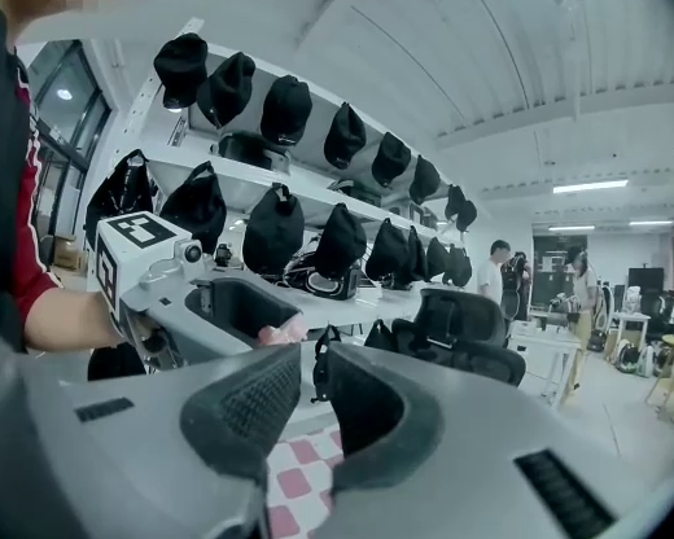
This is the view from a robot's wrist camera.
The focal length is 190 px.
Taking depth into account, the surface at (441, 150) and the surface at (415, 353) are 99.3 in apart.
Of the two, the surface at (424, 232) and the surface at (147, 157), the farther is the surface at (424, 232).
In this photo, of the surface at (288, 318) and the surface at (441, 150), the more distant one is the surface at (441, 150).
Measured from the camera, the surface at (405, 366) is 3.4 in away.
